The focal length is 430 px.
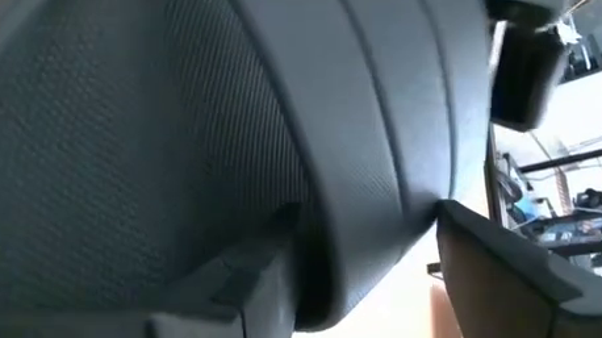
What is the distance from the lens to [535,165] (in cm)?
352.1

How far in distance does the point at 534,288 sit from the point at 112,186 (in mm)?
79

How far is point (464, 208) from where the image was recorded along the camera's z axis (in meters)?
0.10

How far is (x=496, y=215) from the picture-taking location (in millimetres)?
629

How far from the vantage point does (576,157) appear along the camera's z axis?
3.29 metres

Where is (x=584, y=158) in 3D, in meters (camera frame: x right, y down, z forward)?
(2.279, -0.082, 3.240)

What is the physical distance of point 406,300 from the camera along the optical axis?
0.41 m

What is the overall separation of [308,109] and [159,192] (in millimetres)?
37

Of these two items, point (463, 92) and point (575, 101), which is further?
point (575, 101)

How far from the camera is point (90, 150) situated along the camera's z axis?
87 millimetres

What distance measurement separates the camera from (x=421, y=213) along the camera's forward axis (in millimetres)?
101

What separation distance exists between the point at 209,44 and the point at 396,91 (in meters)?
0.04

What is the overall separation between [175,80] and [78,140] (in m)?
0.02

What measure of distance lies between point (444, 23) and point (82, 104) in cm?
8.1

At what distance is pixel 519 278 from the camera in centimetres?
6.6

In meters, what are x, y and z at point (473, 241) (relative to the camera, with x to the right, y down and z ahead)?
(0.034, 0.014, 0.082)

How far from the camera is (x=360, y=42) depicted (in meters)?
0.09

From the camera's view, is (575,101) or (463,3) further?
(575,101)

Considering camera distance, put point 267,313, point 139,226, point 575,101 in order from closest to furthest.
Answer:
point 267,313
point 139,226
point 575,101

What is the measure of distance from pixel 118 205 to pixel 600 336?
84mm

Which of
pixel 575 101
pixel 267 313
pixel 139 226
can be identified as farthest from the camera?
pixel 575 101

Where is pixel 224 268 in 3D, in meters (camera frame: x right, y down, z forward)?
(-0.012, 0.016, 0.072)
